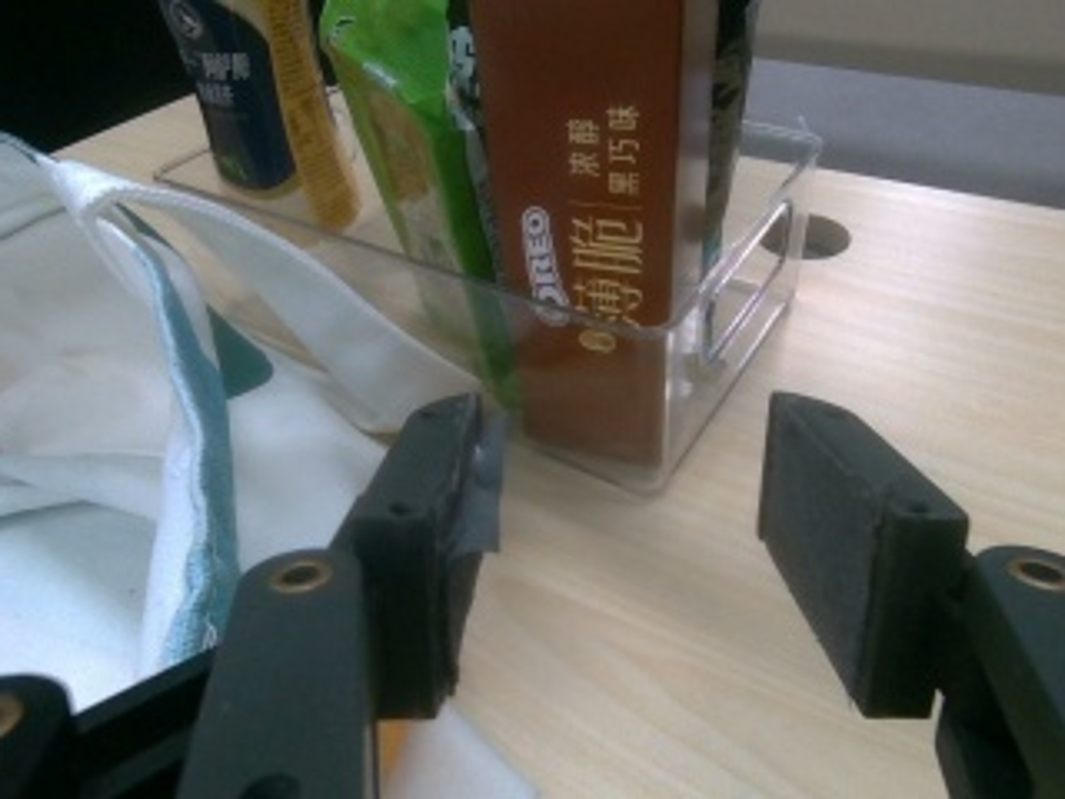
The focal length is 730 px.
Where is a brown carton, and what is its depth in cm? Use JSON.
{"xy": [597, 64], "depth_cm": 17.5}
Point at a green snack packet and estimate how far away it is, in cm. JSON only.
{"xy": [381, 34], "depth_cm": 22.5}
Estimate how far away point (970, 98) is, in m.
1.986
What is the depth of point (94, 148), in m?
0.553
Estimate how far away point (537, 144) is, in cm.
19.4
